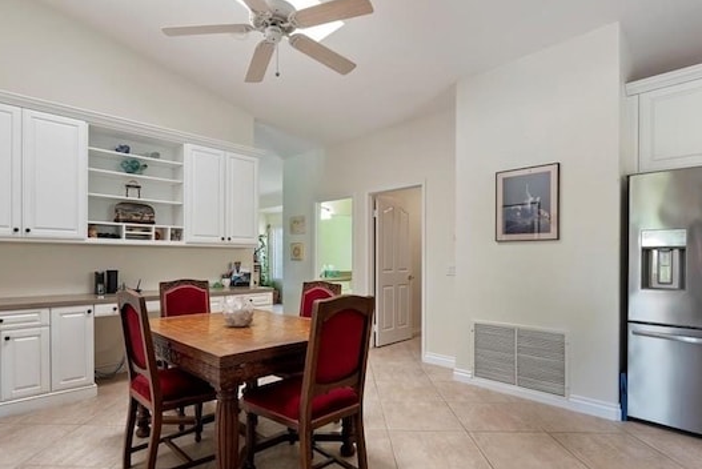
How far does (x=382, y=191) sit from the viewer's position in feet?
16.9

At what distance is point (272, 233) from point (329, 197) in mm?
4662

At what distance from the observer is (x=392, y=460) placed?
2.26 meters

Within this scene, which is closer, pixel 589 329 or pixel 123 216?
pixel 589 329

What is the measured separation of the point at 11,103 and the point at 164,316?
2147 millimetres

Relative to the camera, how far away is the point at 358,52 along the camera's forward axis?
3552mm

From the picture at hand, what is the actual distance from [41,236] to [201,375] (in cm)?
246

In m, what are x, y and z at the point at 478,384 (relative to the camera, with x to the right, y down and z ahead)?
(1.19, 1.42, 3.66)

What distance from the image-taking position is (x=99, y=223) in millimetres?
3500

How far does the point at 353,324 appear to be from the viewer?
1878 mm

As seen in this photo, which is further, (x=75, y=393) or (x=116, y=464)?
(x=75, y=393)

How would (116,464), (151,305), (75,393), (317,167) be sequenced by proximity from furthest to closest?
(317,167)
(151,305)
(75,393)
(116,464)

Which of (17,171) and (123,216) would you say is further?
(123,216)

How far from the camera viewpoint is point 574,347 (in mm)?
3163

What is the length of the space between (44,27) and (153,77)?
3.14ft

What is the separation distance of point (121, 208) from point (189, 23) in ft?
6.21

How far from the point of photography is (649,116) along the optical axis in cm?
321

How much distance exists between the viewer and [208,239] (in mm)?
4275

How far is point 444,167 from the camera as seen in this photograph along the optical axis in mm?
4497

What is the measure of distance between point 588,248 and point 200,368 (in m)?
2.95

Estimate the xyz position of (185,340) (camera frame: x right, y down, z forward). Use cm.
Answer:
(-86, 55, 195)

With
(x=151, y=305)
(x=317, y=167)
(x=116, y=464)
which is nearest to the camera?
(x=116, y=464)

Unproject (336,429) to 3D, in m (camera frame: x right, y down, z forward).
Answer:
(-0.11, 1.39, 2.70)
